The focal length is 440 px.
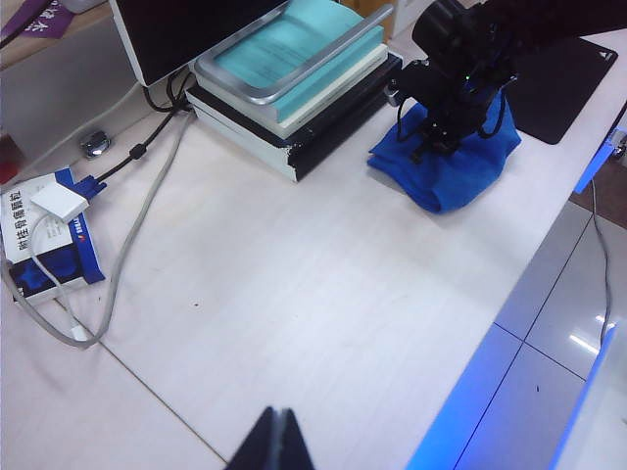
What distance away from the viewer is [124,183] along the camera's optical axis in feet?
2.097

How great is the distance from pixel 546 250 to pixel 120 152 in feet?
4.395

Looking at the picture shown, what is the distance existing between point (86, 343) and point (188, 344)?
11.2 cm

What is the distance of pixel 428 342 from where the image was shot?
51.4 centimetres

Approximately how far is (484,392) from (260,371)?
93.3 centimetres

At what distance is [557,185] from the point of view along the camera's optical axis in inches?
25.69

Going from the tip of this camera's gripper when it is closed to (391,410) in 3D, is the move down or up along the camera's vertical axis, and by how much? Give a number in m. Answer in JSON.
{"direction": "down", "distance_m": 0.146}

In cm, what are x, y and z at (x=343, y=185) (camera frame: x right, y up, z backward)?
(3.1, 7.4, -64.6)

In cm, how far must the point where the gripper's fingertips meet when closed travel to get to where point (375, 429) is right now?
40.4

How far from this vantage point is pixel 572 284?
4.653ft

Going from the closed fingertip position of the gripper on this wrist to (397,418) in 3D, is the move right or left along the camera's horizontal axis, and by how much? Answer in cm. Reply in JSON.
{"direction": "right", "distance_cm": 8.8}

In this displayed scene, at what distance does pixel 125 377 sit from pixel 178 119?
1.346 ft

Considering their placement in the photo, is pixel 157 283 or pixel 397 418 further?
pixel 157 283

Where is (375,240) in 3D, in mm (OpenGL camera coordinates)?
(72, -5, -593)

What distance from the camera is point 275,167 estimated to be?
656mm

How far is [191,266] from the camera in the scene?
56.4 centimetres

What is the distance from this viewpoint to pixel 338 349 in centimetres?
50.7

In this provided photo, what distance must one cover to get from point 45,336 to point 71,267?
0.269 feet

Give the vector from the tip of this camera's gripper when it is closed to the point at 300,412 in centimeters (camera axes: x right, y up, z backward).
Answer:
(-1.3, -14.7, -37.3)

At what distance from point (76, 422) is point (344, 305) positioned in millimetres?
309

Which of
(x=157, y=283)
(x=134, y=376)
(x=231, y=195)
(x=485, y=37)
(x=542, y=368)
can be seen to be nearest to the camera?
(x=485, y=37)

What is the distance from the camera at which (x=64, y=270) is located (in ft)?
1.751

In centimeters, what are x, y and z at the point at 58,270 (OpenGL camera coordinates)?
(-31.4, -4.1, -53.3)

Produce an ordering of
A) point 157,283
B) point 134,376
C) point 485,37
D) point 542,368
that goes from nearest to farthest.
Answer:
point 485,37, point 134,376, point 157,283, point 542,368

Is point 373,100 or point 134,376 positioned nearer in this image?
point 134,376

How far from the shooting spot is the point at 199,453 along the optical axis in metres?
0.444

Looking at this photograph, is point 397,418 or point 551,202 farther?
point 551,202
